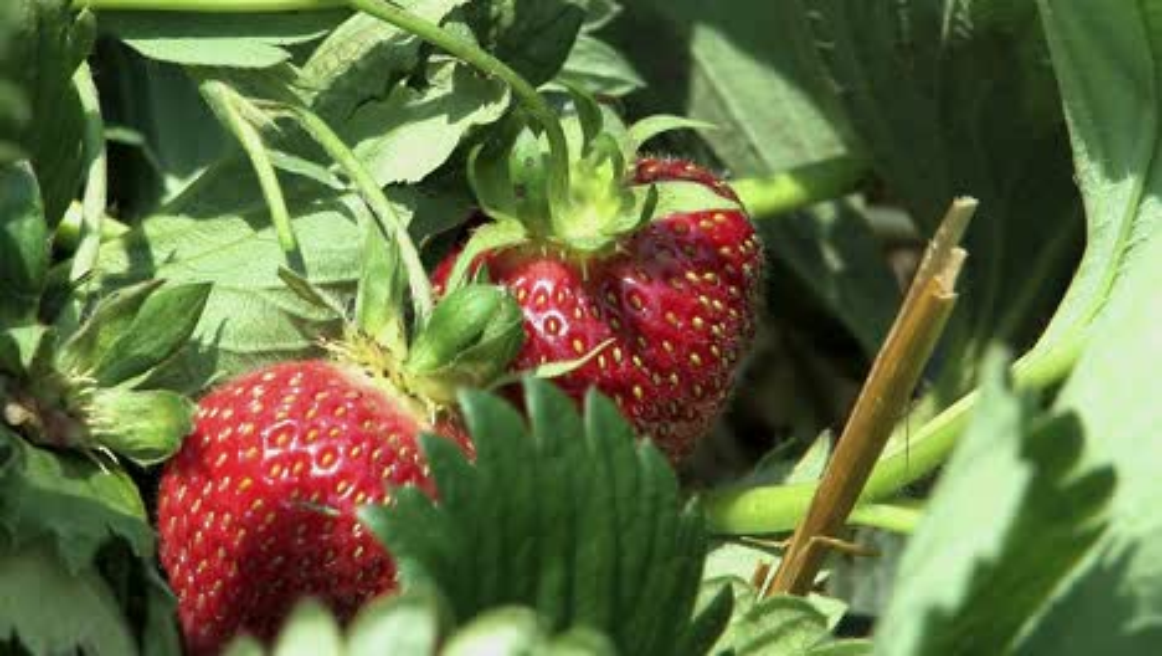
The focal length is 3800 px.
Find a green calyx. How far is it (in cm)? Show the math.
Location: (587, 187)
Edge pixels: (470, 177), (738, 207)
Size in pixels = √((738 − 470)² + (207 − 177)²) = 270 px
Real size ≈ 2.9 cm
Distance from the camera = focal length × real size ÷ size in pixels = 3800 × 2.9 ÷ 270 = 40.8 cm
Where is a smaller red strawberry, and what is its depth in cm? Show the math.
Location: (624, 279)
Edge pixels: (477, 152), (731, 386)
Size in pixels = √((731 − 477)² + (386 − 152)²) = 345 px
Real size ≈ 3.8 cm
Distance from the camera = focal length × real size ÷ size in pixels = 3800 × 3.8 ÷ 345 = 41.9 cm
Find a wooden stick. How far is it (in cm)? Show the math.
Location: (877, 403)
Edge pixels: (788, 592), (972, 200)
Size in pixels = √((972 − 788)² + (592 − 200)²) = 433 px
Real size ≈ 4.4 cm
Distance from the camera = focal length × real size ÷ size in pixels = 3800 × 4.4 ÷ 433 = 38.6 cm
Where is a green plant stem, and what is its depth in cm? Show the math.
Location: (892, 468)
Edge pixels: (718, 533), (1076, 359)
Size in pixels = √((1076 − 718)² + (533 − 359)²) = 398 px
Real size ≈ 4.4 cm
Distance from the camera = focal length × real size ÷ size in pixels = 3800 × 4.4 ÷ 398 = 42.0 cm
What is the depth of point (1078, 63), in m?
0.426
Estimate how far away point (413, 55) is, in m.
0.426
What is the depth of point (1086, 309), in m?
0.431
